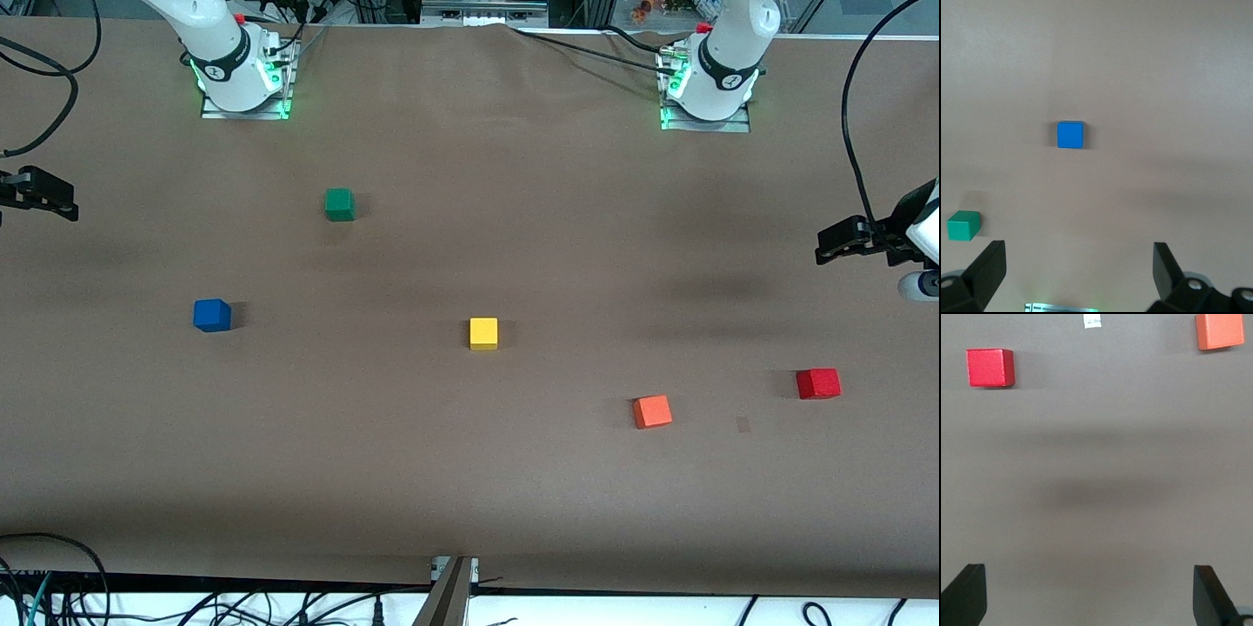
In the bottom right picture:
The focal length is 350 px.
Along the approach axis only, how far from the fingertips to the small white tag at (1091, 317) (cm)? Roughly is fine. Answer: 35
